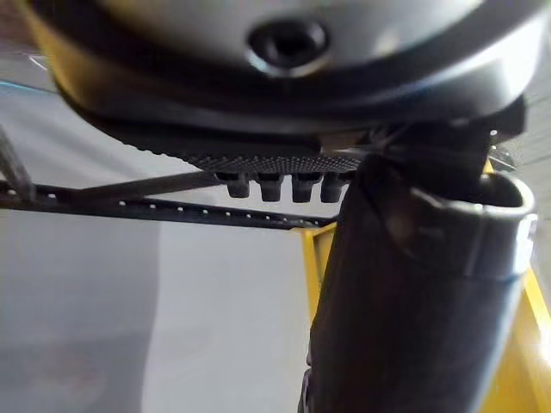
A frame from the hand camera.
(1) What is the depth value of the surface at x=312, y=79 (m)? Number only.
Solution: 0.040
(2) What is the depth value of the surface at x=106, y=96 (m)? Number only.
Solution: 0.042
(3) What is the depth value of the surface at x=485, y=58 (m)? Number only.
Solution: 0.037
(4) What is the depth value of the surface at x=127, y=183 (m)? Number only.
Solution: 0.469
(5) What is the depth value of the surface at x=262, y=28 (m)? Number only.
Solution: 0.036
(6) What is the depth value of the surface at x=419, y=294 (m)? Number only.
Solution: 0.047
